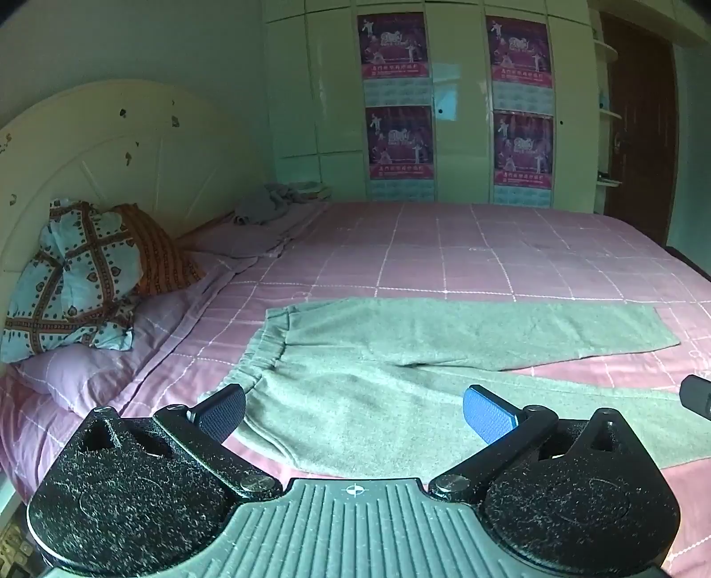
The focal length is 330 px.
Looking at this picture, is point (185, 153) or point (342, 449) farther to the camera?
point (185, 153)

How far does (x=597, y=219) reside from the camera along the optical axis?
113.0 cm

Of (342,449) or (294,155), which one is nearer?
(342,449)

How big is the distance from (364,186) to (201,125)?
41.87 inches

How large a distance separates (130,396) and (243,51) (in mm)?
1640

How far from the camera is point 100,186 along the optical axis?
66.8 centimetres

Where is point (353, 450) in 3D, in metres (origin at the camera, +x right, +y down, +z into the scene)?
(-0.006, 0.164, 0.378)

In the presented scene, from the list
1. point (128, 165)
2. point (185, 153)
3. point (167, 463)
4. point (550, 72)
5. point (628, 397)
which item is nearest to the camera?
point (167, 463)

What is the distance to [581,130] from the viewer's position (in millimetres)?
1439

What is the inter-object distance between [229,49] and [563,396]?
5.772 ft

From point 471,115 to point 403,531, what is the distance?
201.3 centimetres

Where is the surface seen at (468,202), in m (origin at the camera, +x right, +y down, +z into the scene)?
(0.662, -0.668, 1.845)

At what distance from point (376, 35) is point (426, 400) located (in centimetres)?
192.0

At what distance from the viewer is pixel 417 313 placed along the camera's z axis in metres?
0.629

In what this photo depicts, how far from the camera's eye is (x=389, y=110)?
163.1cm

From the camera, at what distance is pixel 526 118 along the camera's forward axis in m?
1.499

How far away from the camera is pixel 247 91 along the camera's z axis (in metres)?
1.352

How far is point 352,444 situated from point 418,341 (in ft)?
0.742

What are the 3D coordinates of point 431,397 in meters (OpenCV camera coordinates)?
(0.101, 0.115, 0.441)

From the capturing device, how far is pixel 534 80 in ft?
4.462

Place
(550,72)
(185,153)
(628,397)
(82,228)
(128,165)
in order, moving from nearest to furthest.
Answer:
(628,397), (82,228), (128,165), (185,153), (550,72)

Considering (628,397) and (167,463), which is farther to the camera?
(628,397)

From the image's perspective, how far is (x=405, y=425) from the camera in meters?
0.406
